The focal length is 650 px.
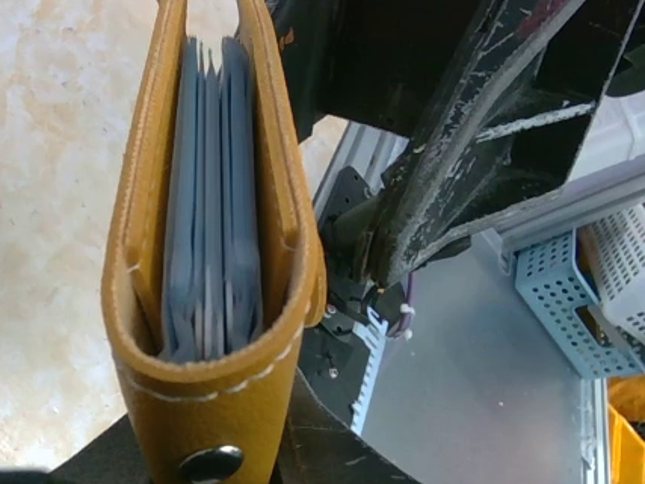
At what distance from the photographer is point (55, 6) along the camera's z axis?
0.461 meters

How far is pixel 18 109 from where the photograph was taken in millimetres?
403

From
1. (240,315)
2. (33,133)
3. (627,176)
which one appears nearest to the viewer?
(240,315)

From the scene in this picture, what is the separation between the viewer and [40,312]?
0.361 metres

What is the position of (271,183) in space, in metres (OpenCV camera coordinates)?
(-0.006, -0.007, 0.075)

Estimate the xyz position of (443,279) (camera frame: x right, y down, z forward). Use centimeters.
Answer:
(13.3, 4.3, 76.2)

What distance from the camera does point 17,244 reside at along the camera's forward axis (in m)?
0.367

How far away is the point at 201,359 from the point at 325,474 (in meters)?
0.030

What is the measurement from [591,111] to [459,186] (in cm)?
4.3

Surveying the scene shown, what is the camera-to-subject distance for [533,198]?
17.6cm

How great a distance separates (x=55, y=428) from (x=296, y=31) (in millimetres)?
277

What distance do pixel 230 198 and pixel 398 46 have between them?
0.128 metres

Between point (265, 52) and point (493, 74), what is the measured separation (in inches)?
2.39

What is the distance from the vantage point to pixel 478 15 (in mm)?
143

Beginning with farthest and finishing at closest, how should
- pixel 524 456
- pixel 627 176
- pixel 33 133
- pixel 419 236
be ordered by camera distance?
pixel 627 176 > pixel 524 456 > pixel 33 133 > pixel 419 236

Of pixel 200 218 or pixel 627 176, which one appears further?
pixel 627 176

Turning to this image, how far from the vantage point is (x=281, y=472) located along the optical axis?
0.280 feet

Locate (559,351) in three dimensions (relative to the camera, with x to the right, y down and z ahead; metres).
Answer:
(0.325, 0.154, 0.950)

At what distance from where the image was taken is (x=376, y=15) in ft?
0.619

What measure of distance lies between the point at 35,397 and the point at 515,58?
307 millimetres

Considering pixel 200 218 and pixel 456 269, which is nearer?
pixel 200 218

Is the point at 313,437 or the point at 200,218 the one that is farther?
the point at 313,437

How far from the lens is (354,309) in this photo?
1.910 ft
